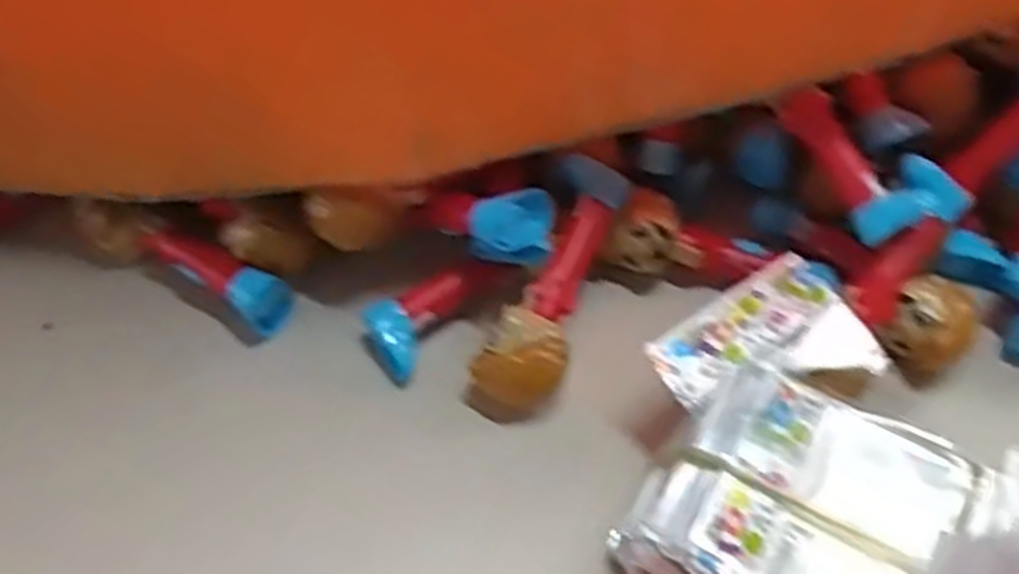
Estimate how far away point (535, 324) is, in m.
0.48
